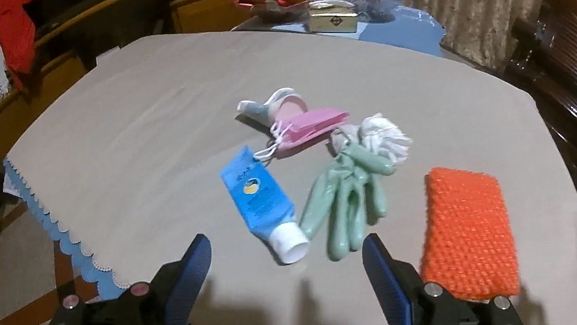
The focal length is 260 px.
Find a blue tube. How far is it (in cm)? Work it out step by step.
Position in the image: (265, 208)
Opposite edges: (245, 223), (284, 193)
Span in pixels = √((284 − 245)² + (223 − 193)²) = 49 px
Physical span ≈ 4.7 cm
Depth = focal length × physical span / span in pixels = 260 × 4.7 / 49 = 24.9 cm
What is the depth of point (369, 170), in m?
0.25
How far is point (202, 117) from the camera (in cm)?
36.5
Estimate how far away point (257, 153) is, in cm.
29.9
